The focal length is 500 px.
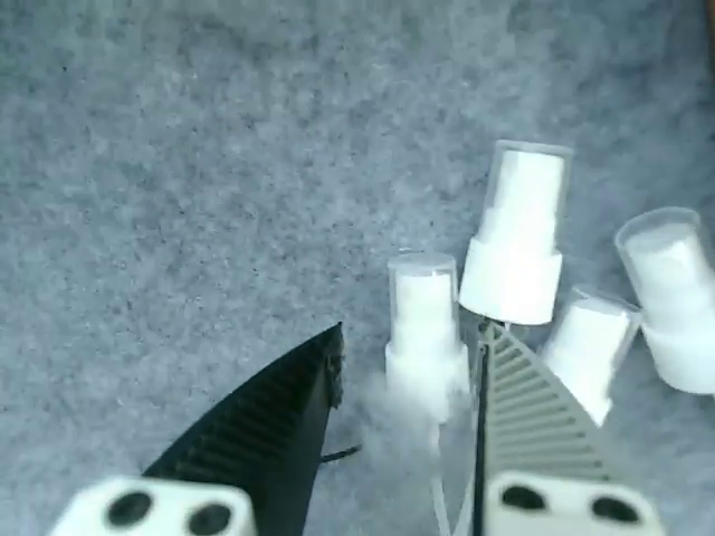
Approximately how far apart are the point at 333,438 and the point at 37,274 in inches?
4.17

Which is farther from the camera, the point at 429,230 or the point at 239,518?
the point at 429,230

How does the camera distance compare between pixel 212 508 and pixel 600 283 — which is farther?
pixel 600 283

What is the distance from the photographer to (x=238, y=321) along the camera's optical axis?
0.503 ft

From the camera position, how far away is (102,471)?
179 millimetres

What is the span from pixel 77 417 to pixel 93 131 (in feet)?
0.32

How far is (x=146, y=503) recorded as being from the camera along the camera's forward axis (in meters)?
0.07

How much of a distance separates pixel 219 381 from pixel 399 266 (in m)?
0.07

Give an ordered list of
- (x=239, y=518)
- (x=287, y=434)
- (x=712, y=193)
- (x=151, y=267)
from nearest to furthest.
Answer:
(x=239, y=518), (x=287, y=434), (x=712, y=193), (x=151, y=267)

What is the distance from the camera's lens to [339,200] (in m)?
0.14

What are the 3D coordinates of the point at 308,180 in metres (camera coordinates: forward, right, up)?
(0.137, -0.013, 0.024)

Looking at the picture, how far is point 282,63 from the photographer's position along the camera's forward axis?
12.9 centimetres

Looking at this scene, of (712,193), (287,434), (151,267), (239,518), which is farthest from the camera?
(151,267)

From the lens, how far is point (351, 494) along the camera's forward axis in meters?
0.17

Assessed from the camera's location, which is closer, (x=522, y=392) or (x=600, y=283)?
(x=522, y=392)

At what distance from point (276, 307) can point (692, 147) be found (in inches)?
4.58

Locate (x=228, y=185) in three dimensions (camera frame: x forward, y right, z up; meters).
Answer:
(0.141, -0.036, 0.023)

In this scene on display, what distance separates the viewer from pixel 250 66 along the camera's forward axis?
0.13m

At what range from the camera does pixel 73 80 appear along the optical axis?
137 mm

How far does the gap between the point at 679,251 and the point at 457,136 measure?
0.06 metres

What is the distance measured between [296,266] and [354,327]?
0.03 metres

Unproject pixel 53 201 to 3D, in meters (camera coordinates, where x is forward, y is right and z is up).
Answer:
(0.149, -0.089, 0.020)

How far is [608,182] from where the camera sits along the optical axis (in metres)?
0.13
